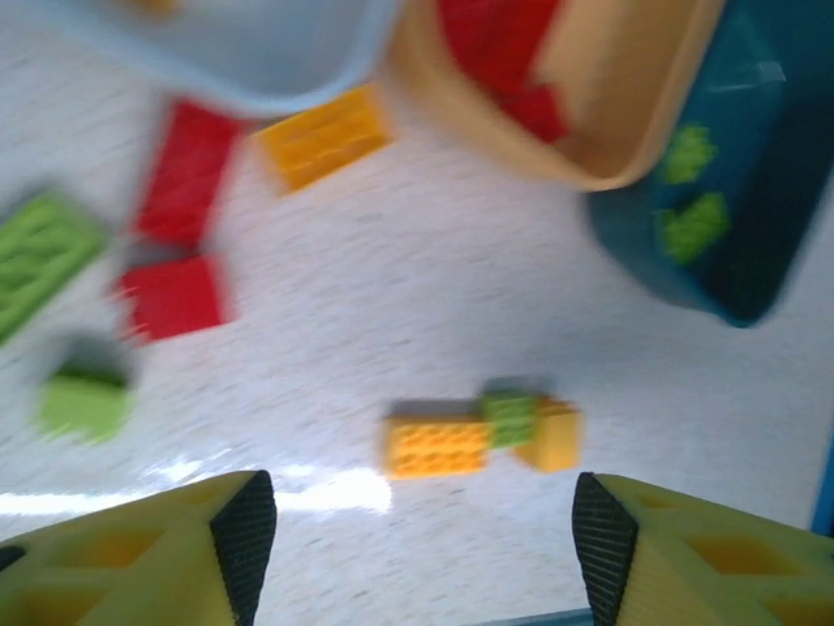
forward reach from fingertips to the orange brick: 19 cm
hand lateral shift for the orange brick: Left: 5 cm
